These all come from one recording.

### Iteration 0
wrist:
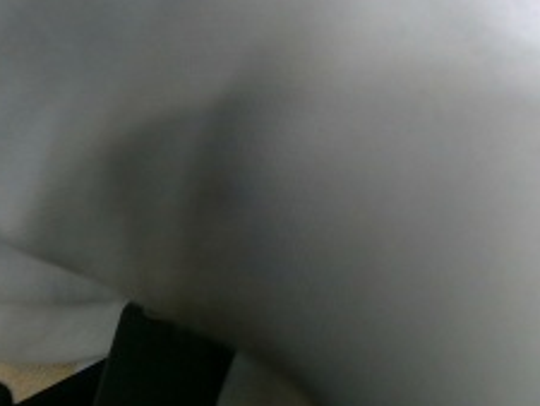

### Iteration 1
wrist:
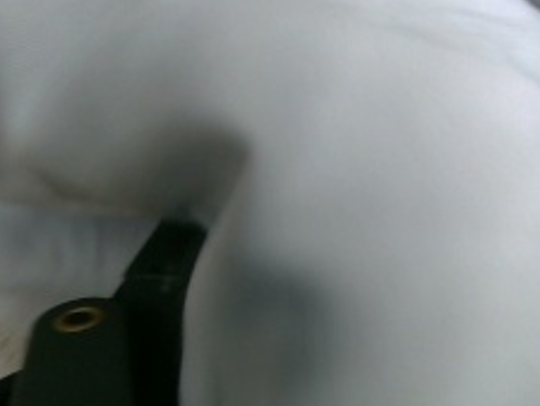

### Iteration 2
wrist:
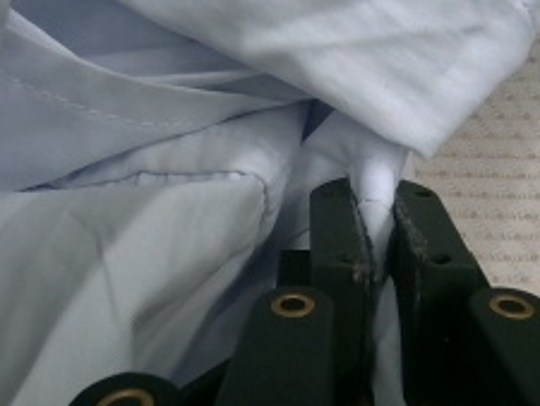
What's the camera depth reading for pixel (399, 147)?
around 4.6 inches
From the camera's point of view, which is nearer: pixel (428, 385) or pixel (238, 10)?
pixel (428, 385)
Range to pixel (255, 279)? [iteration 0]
around 2.5 inches
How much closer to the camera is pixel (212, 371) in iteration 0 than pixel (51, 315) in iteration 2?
1.8 inches
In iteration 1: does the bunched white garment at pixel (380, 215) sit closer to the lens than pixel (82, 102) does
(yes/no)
yes
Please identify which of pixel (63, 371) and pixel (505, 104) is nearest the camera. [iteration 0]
pixel (505, 104)
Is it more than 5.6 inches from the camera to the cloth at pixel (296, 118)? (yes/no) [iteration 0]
no
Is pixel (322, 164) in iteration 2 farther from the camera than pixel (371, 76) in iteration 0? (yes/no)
yes
